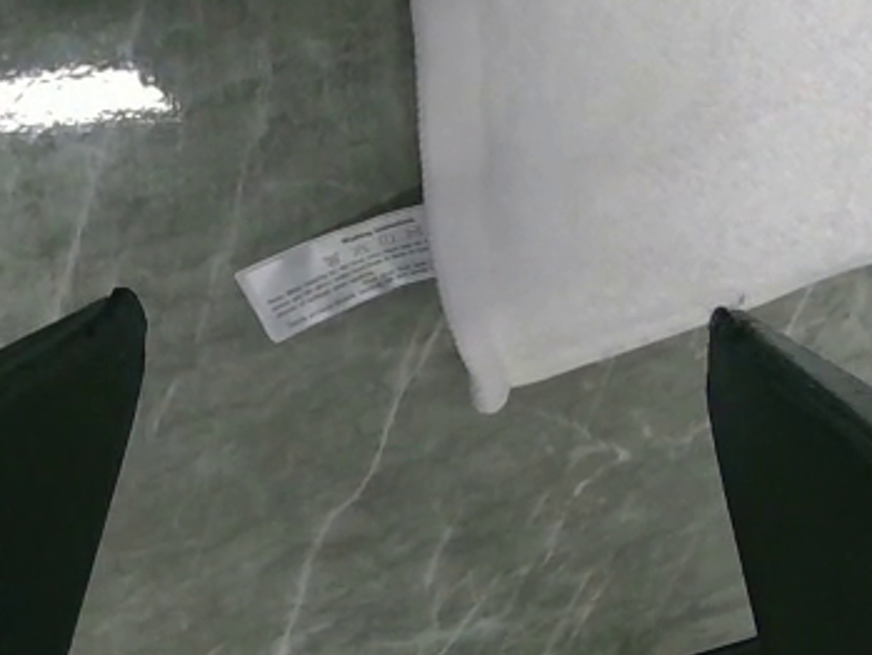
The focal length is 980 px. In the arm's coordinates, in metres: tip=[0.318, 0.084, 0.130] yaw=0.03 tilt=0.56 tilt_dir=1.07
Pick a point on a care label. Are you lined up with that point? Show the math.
Care label: pixel (336, 278)
Going straight down, the gripper lands at: (303, 98)
Error right in the picture ≈ 0.007 m
Error up in the picture ≈ -0.054 m
Picture right, in the arm's axes = (cos(yaw), sin(yaw)) = (cos(0.03), sin(0.03)) = (1.000, 0.030)
Picture up, in the arm's axes = (-sin(yaw), cos(yaw)) = (-0.030, 1.000)
Move = error right · picture right + error up · picture up = 0.007 · (1.000, 0.030) + (-0.054) · (-0.030, 1.000) = (0.009, -0.054) m
Goal = tip + move = (0.318, 0.084) + (0.009, -0.054) = (0.327, 0.030) m
Distance to move = √(0.009² + (-0.054)²) = 0.055 m
Lined up (within 0.02 m)? 0.055 ≥ 0.02, so no
